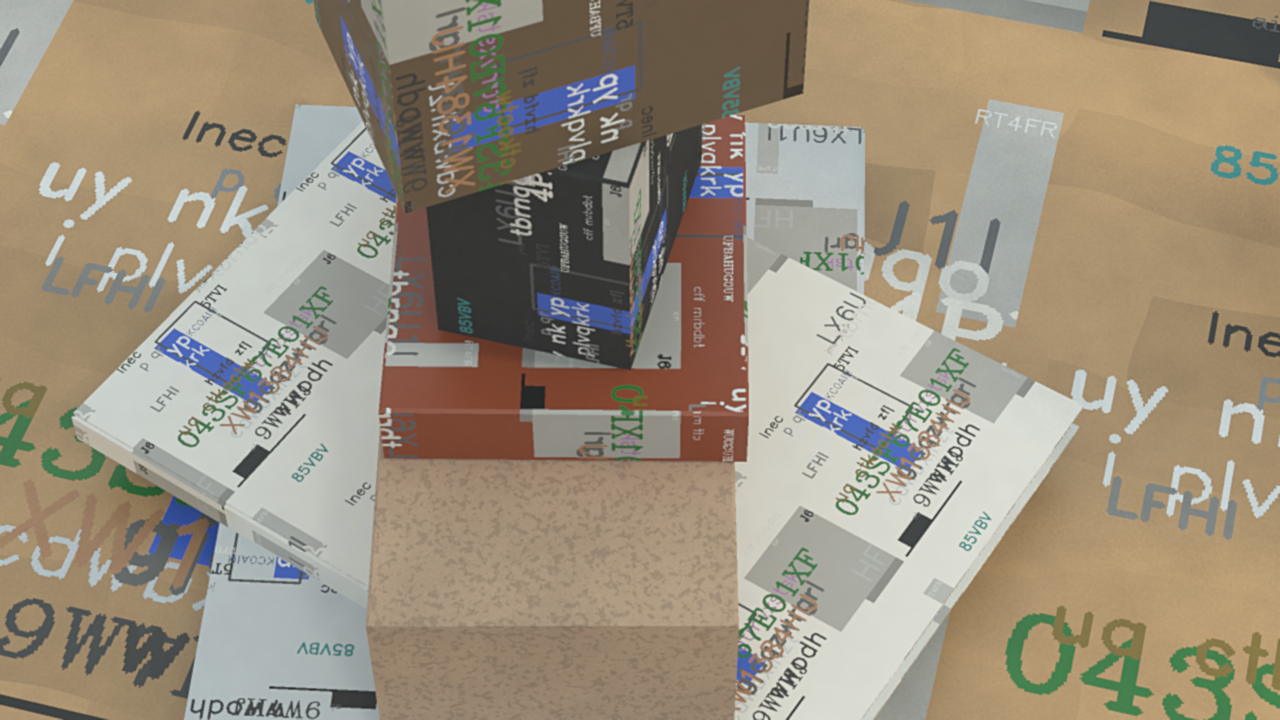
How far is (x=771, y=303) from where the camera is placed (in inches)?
29.70

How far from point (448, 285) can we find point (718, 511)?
84 millimetres

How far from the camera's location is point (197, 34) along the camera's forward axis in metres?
0.85

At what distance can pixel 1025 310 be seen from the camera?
0.79 meters

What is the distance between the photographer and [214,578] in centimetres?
71.2

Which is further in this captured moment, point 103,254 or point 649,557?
point 103,254

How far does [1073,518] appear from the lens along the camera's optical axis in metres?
0.74

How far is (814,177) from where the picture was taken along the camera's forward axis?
0.80 metres

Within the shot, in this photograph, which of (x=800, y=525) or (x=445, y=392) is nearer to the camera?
(x=445, y=392)

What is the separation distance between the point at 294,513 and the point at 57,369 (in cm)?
10.3

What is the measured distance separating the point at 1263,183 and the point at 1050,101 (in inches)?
2.72

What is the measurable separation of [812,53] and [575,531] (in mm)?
251

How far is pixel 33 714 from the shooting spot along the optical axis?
2.311 feet

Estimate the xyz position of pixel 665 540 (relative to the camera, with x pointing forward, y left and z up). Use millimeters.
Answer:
(647, -6, -43)

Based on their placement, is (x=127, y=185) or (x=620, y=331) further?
(x=127, y=185)

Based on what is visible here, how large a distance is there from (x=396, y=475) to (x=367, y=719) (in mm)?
69

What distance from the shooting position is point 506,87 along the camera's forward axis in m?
0.57

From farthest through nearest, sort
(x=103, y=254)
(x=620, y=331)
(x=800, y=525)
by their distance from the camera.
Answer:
(x=103, y=254)
(x=800, y=525)
(x=620, y=331)

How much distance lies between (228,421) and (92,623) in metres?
0.06

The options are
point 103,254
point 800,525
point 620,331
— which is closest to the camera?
point 620,331

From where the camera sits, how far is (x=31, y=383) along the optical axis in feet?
2.53

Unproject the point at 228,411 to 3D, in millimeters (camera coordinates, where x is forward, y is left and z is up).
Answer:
(732, 110, -14)

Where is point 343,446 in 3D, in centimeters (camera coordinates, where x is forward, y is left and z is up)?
(72.5, 7.9, -2.3)
